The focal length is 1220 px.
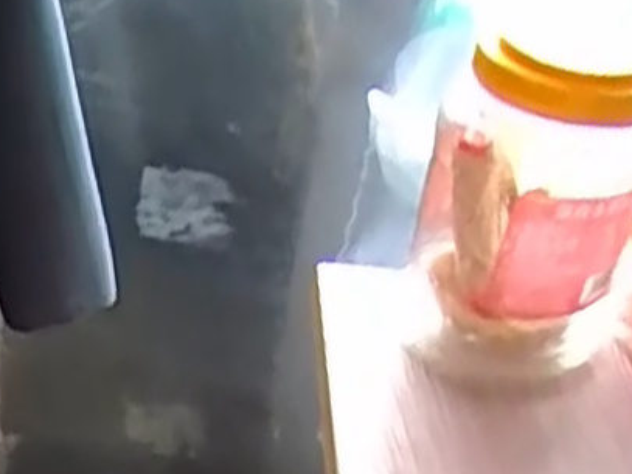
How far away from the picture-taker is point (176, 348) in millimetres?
1312

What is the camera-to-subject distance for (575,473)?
0.571 metres

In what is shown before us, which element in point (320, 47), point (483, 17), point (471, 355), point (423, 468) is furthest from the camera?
point (483, 17)

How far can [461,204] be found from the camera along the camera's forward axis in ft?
1.913

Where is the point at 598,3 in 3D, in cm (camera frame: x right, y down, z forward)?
(26.3, -21.8, 117.5)

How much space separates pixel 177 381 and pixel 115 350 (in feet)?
0.284

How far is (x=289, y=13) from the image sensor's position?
958mm

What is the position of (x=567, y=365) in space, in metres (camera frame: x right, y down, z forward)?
(0.129, 0.067, 0.644)

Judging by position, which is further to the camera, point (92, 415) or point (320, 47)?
point (92, 415)

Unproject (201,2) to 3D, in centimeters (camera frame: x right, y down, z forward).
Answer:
(-8.4, -17.1, 89.2)

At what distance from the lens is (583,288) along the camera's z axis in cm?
59.0

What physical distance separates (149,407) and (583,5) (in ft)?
2.061

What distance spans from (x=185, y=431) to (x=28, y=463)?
18.8cm

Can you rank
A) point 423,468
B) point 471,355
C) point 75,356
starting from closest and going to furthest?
point 423,468
point 471,355
point 75,356

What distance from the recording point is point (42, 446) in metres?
1.384

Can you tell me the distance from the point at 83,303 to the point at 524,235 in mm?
293

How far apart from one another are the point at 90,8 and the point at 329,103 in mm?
227

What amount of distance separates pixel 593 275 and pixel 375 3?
1.559 ft

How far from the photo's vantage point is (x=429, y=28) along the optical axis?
107.2 centimetres

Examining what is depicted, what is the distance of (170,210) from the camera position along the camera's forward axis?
124.5 centimetres

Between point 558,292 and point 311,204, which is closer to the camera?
point 558,292

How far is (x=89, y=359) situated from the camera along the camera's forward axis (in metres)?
1.301

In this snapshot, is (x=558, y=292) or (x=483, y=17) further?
(x=483, y=17)
